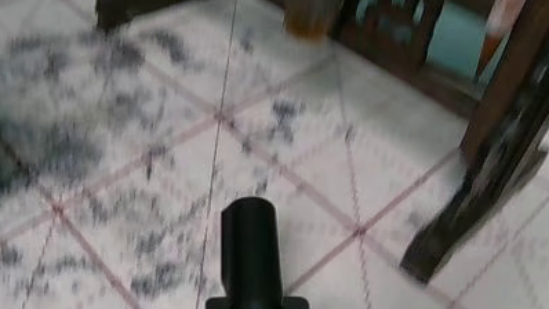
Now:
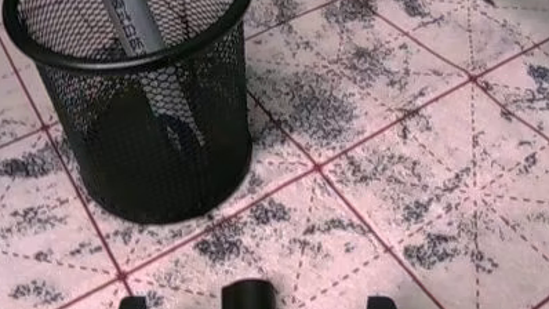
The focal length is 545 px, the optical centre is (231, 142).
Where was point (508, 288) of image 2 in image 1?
hidden
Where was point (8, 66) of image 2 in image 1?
out of view
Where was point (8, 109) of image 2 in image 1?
out of view
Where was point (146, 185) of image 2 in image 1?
out of view
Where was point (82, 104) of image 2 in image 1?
out of view
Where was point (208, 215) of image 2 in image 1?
out of view
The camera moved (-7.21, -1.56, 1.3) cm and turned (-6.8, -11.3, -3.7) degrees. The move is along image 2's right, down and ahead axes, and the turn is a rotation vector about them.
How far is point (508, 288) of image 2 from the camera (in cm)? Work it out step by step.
In image 1: hidden, so can't triangulate
Depth by eye ≈ 21.6 cm
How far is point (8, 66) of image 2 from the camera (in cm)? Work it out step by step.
In image 1: out of view, so can't triangulate
Depth by eye ≈ 32.0 cm
